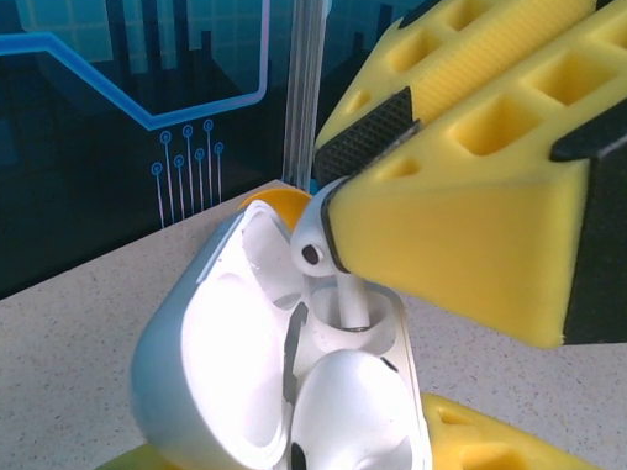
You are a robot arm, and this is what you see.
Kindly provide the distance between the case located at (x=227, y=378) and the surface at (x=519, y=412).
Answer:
48.2 centimetres
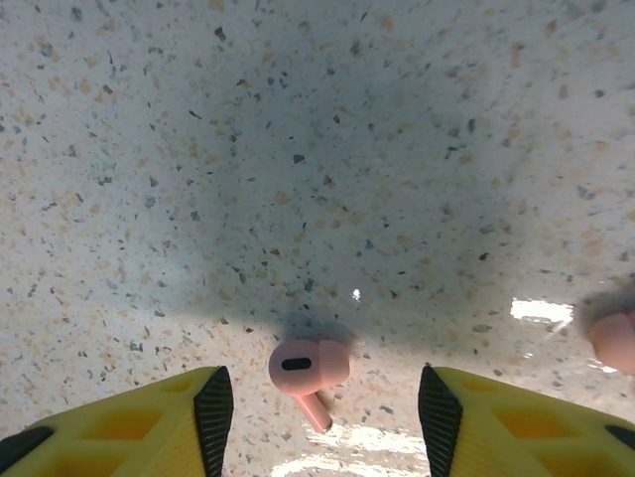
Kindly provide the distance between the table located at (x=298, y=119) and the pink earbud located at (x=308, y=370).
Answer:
6.5 centimetres
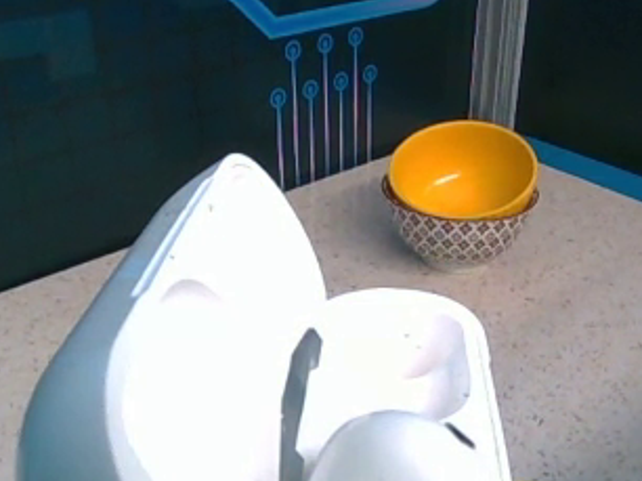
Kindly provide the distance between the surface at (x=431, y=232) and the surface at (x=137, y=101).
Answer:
24.5 centimetres
